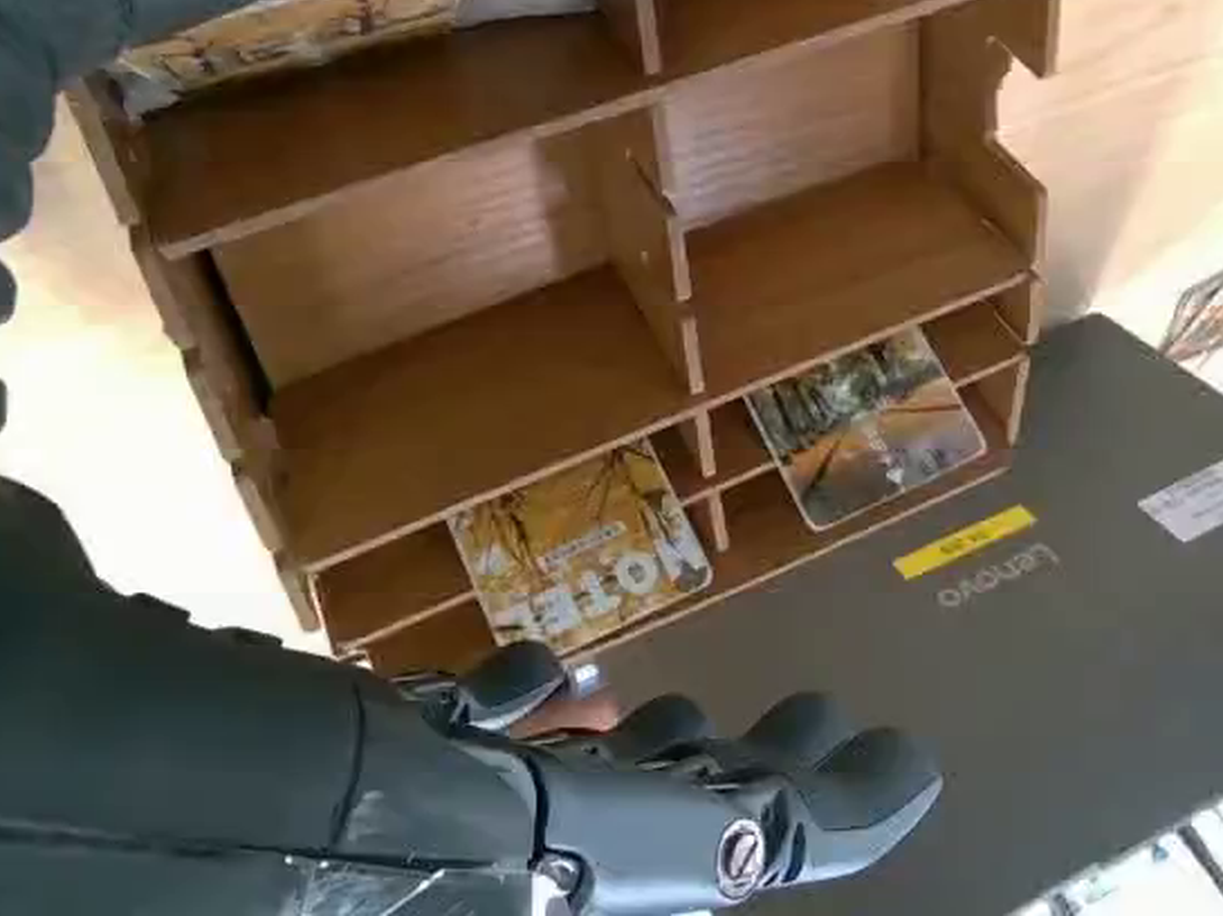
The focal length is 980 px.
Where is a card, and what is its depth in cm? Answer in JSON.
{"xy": [865, 423], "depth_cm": 25.0}
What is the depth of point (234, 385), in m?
0.21
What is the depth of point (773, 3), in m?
0.20
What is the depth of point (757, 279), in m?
0.25
